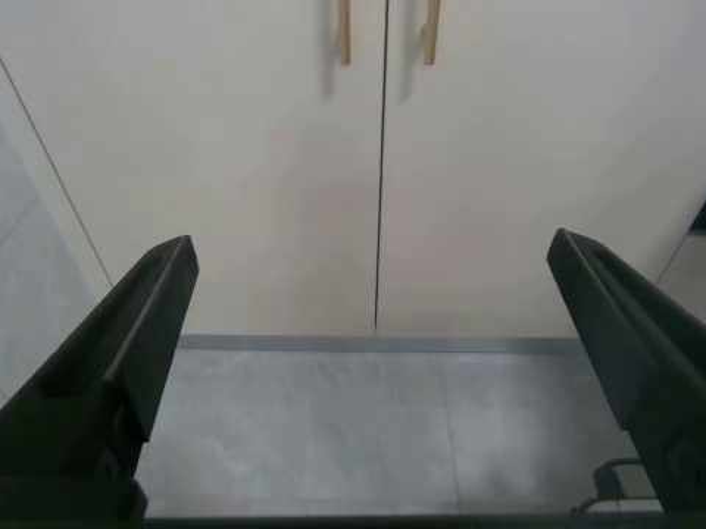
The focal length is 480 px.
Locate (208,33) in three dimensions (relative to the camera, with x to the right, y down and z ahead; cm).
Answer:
(-14.1, -22.5, 46.2)

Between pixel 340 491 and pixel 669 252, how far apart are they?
587mm

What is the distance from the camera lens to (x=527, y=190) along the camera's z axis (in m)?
0.592

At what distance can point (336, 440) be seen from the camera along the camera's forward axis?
2.609 feet

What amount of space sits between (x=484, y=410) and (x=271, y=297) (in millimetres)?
416

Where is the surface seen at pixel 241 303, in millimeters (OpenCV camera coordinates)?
(-176, 61, 750)

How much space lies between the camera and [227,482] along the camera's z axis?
74.3cm

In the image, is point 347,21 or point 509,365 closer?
point 347,21

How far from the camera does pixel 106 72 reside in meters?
0.488

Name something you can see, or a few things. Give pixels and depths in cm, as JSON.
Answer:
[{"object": "cabinet doors", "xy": [372, 132], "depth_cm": 53.7}]

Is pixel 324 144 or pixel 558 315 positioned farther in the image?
pixel 558 315

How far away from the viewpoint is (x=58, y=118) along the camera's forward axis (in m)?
0.523

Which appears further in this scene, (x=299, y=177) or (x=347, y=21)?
(x=299, y=177)

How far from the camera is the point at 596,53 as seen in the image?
18.69 inches

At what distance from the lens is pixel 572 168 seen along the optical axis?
569 mm

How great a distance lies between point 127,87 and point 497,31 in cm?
38.0

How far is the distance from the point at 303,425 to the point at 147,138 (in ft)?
1.719

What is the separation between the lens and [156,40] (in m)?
0.466
